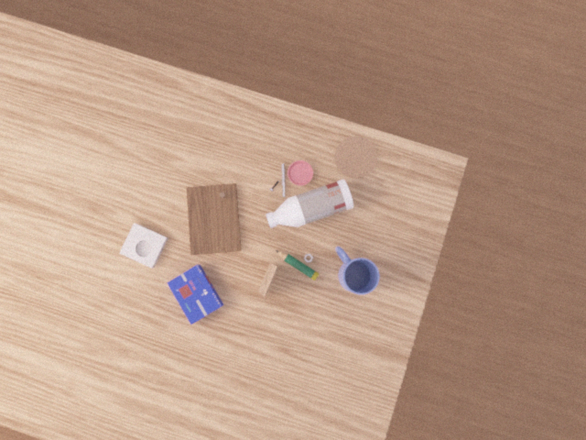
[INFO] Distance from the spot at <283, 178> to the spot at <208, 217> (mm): 175
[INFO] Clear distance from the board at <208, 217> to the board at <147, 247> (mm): 46
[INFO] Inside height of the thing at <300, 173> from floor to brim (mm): 7
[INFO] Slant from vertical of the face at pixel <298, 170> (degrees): 89
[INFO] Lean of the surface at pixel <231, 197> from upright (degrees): 89
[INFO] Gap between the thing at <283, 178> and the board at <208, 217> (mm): 93
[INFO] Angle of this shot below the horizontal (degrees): 85
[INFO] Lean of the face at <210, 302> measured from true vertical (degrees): 90
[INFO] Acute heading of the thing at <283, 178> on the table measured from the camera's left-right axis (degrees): 88
